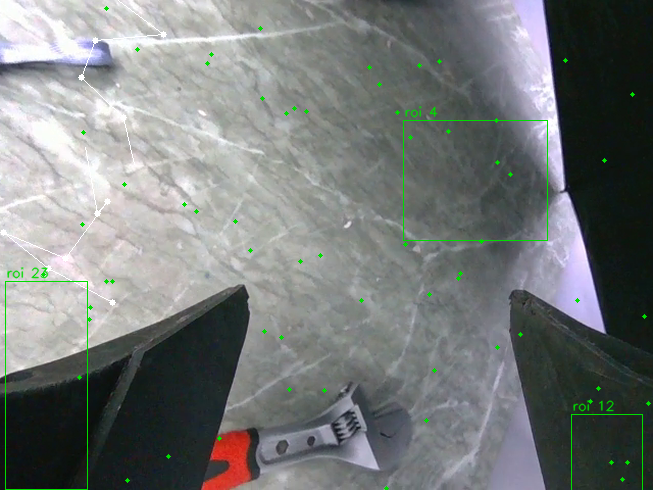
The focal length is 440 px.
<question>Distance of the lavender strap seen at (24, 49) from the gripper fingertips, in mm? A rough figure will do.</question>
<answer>238</answer>
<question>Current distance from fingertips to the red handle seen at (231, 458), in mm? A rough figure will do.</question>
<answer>169</answer>
